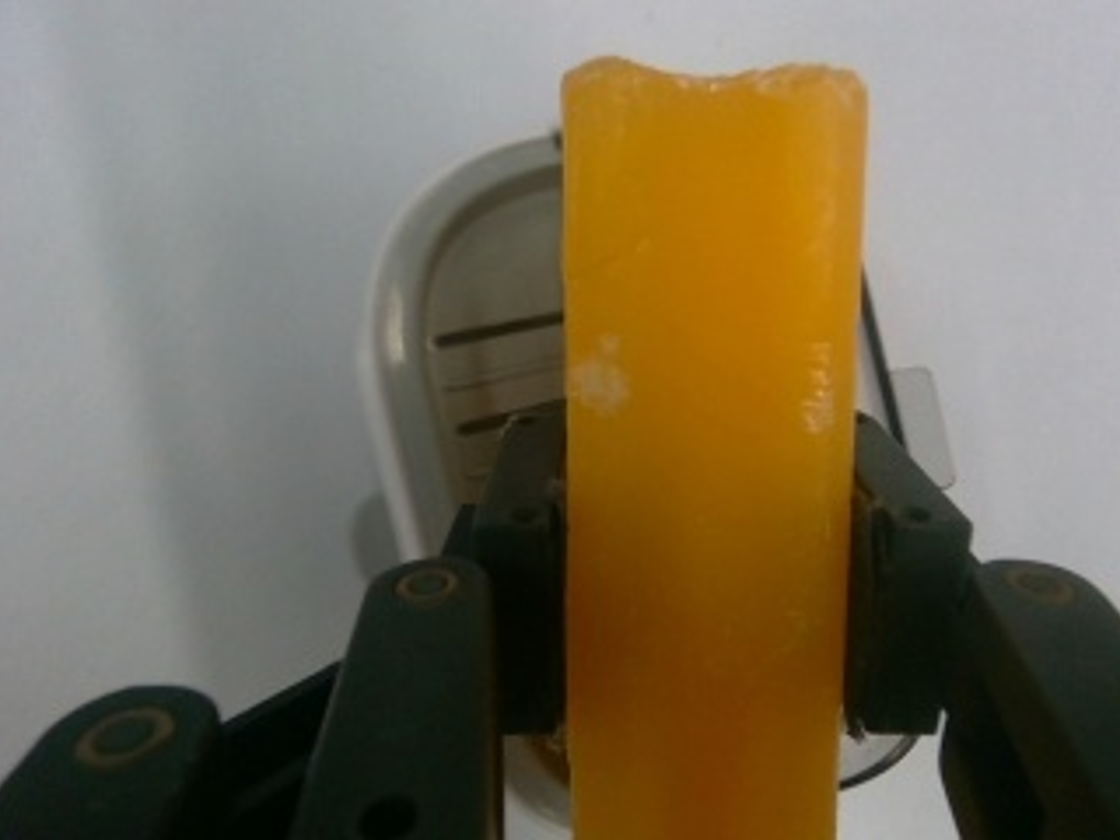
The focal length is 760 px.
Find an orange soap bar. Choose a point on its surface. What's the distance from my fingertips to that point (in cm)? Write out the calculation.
Where the fingertips would meet: at (681, 463), depth: about 11.2 cm
Orange soap bar: at (712, 166), depth: about 7.1 cm
Forward = object depth - fingertip depth = 7.1 - 11.2 = -4.1 cm
Right of the fingertips: about 0.0 cm
Down from the fingertips: about -3.0 cm
Distance = sqrt(forward^2 + right^2 + down^2) = sqrt((-4.1)^2 + 0.0^2 + (-3.0)^2) = 5.1 cm
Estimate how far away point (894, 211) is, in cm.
18.7
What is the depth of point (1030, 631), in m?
0.065
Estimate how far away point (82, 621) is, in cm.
16.6
